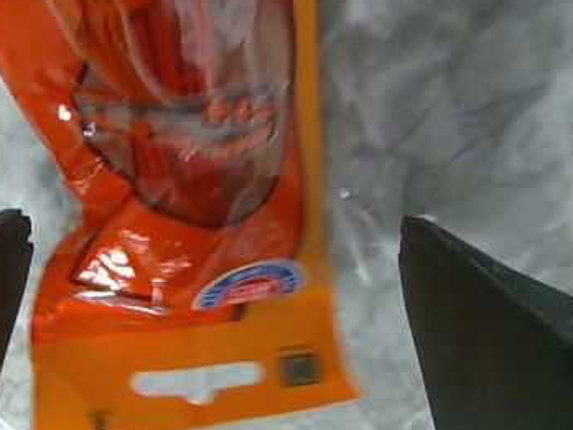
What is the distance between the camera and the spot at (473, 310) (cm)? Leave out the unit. 10.6
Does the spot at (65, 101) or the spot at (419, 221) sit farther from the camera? spot at (419, 221)
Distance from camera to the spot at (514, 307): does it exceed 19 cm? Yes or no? No
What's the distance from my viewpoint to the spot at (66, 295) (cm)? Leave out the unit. 13.9
